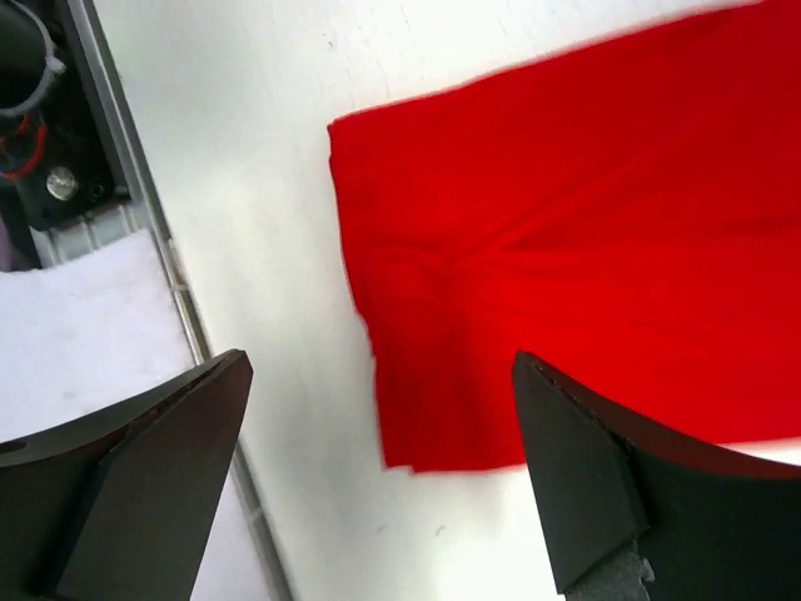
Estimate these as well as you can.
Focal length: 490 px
Q: How far must the jaws travel forward to reach the level of the red t-shirt at (588, 207) in millimetres? Just the number.
A: 121
Q: How far is the red t-shirt at (588, 207) laterally from where the fingertips are in millimetres? Just the number. Count right as positive.
A: +104
